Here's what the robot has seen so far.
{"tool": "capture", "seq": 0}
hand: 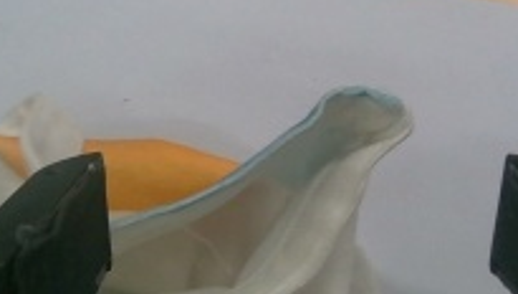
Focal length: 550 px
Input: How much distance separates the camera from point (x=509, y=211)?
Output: 9.0 centimeters
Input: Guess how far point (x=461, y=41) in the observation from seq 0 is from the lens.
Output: 28.7 centimeters
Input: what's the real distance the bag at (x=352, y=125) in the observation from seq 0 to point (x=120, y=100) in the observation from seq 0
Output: 18.4 centimeters
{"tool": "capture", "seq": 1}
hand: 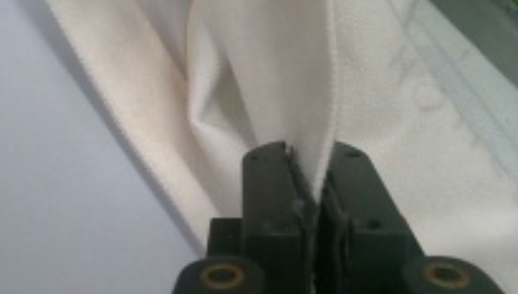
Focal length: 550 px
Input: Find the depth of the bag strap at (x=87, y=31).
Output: 14.1 centimeters
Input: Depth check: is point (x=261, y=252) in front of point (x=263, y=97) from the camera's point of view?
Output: yes
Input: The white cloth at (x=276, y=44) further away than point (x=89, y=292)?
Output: no
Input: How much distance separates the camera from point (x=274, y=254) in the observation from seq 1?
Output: 7.6 centimeters
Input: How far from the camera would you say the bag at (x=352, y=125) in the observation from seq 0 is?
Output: 15.1 centimeters
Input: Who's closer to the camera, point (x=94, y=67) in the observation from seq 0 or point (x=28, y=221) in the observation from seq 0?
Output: point (x=28, y=221) in the observation from seq 0
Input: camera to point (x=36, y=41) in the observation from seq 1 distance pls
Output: 17.0 centimeters
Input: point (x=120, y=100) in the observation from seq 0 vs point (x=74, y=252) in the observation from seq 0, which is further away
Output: point (x=120, y=100) in the observation from seq 0
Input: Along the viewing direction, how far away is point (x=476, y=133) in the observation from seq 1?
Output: 13.5 centimeters
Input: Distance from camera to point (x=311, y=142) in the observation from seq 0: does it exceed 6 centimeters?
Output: yes
